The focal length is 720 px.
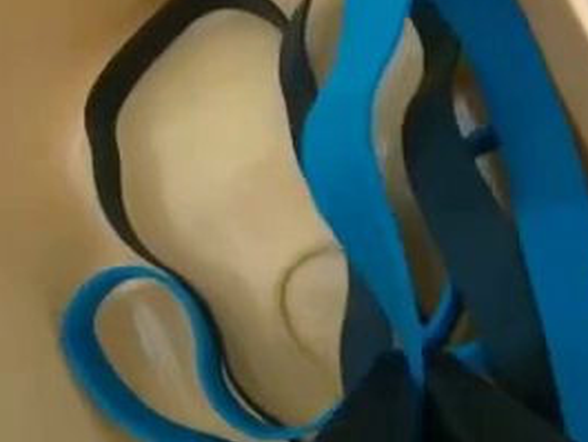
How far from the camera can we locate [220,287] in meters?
0.185

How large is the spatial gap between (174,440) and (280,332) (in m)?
0.037

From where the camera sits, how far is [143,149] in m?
0.189

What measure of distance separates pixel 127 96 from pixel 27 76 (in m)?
0.025

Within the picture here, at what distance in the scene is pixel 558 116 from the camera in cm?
14.1

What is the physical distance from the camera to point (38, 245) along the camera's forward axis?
17.2 cm

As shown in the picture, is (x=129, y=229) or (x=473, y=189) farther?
(x=129, y=229)

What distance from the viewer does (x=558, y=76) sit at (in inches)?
5.50

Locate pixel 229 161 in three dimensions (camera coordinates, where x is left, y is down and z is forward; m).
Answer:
(0.016, -0.015, 0.186)

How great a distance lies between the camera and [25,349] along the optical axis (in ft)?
0.513

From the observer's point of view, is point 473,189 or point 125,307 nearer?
point 473,189

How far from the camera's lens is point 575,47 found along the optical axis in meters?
0.128

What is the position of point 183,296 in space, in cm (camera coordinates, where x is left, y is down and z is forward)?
(2.6, 1.8, 17.2)

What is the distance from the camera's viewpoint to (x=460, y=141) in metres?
0.150

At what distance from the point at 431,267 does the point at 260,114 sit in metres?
0.059

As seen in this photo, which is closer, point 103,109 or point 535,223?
point 535,223

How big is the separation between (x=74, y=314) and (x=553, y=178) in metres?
0.111

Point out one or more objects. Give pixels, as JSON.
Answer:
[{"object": "blue rubber band", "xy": [513, 174]}]
